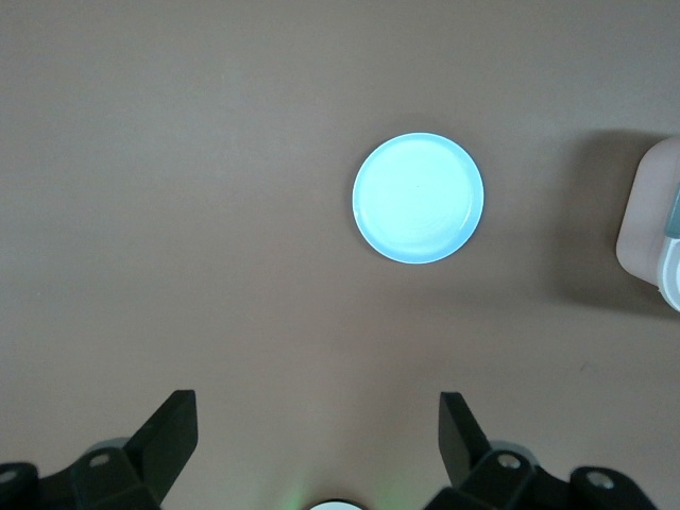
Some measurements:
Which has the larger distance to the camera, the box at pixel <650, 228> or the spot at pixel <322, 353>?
The spot at pixel <322, 353>
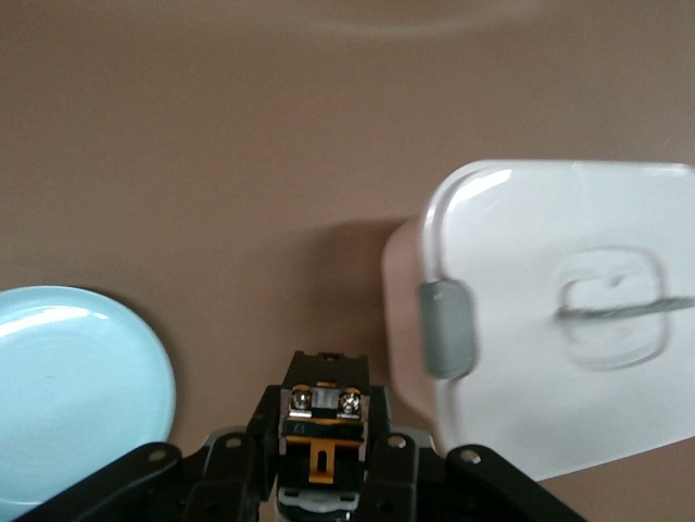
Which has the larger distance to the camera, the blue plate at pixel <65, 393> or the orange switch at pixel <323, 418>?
The blue plate
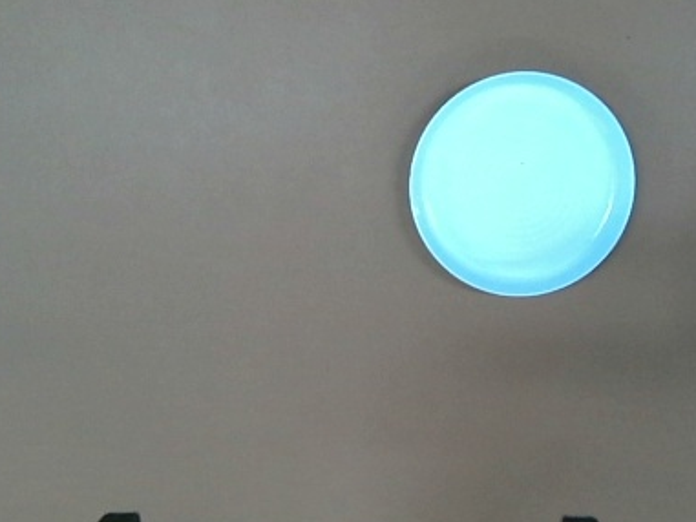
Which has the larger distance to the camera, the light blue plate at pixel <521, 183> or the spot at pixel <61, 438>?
The spot at pixel <61, 438>
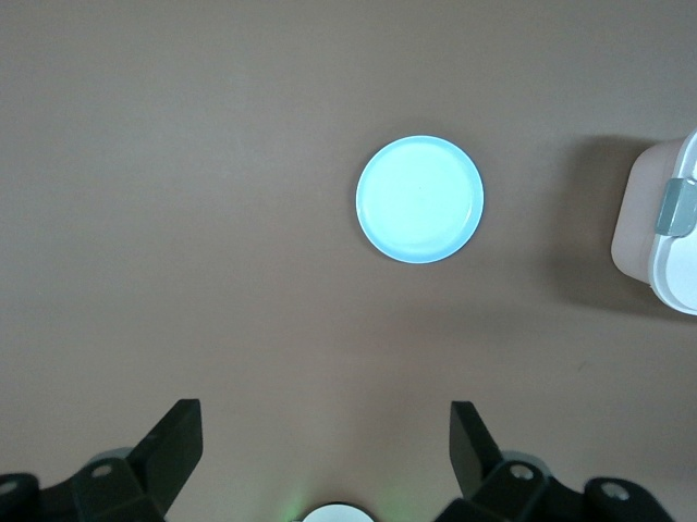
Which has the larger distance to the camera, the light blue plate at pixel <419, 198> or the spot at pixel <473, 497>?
The light blue plate at pixel <419, 198>
